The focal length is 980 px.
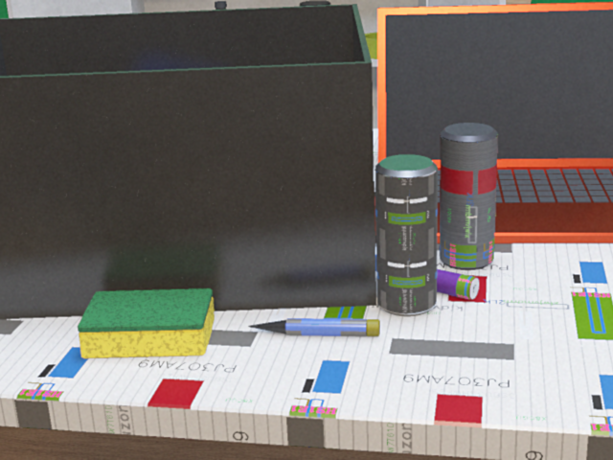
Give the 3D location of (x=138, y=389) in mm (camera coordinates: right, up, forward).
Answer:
(-131, -124, 764)

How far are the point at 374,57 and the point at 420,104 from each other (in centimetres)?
129.7

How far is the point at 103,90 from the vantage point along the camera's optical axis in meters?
0.809

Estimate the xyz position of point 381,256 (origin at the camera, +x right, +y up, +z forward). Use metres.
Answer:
(0.065, -0.023, 0.846)

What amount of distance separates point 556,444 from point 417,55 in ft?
2.055

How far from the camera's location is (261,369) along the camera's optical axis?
78.4cm

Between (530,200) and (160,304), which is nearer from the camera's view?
(160,304)

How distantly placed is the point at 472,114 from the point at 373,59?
1300 mm

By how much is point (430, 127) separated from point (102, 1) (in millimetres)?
1330

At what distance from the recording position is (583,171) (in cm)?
115.6

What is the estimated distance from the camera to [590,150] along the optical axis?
1.174 metres

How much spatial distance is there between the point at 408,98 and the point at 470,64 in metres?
0.085

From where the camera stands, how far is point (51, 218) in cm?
85.1

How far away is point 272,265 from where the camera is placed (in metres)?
0.866

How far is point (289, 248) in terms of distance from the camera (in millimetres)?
860

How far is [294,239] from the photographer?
857 millimetres

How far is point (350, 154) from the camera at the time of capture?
82.8 centimetres

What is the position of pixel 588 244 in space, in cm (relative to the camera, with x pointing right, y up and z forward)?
(28.4, -1.5, 98.6)

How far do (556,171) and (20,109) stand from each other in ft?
2.085
